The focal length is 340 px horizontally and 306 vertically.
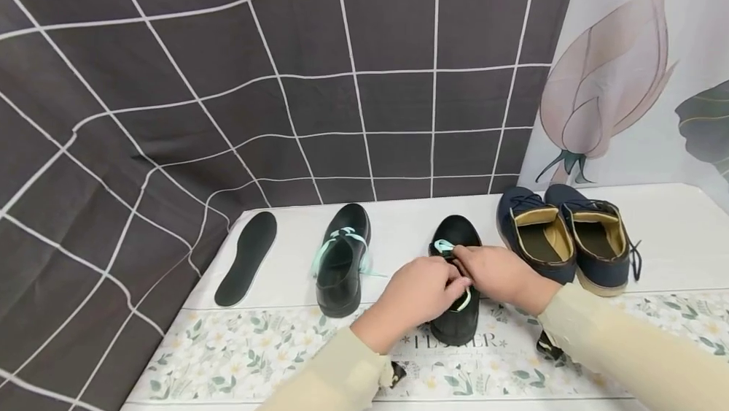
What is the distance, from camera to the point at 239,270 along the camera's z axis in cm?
69.2

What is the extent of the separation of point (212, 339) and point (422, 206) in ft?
1.490

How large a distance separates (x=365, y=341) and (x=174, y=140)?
18.27 inches

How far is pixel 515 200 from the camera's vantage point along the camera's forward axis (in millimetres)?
634

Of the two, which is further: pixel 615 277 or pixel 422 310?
pixel 615 277

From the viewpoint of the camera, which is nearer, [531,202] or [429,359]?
[429,359]

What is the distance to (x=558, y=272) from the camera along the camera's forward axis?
19.72 inches

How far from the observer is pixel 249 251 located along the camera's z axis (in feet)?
2.383

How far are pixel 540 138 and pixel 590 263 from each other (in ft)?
0.864

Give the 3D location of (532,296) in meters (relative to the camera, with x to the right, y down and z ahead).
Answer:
(0.212, 0.128, 0.420)

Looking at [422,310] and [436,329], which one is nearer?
[422,310]

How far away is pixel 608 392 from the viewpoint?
1.396 feet

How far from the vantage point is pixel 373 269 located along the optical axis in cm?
64.6

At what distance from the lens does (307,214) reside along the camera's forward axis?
77.4 cm

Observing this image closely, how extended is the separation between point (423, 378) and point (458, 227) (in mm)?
283

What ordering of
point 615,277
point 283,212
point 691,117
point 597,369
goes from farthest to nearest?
point 283,212, point 691,117, point 615,277, point 597,369

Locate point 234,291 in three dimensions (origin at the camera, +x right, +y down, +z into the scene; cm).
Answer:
(-23.4, 17.2, 65.7)

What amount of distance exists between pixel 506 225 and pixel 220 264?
553 millimetres

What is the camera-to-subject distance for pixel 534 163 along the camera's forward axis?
25.57 inches

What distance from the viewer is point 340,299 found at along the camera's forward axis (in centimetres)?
56.9

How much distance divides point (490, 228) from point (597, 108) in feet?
0.964

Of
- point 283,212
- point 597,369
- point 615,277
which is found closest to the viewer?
point 597,369

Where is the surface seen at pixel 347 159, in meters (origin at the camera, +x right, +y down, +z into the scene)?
(-0.033, -0.103, 0.690)
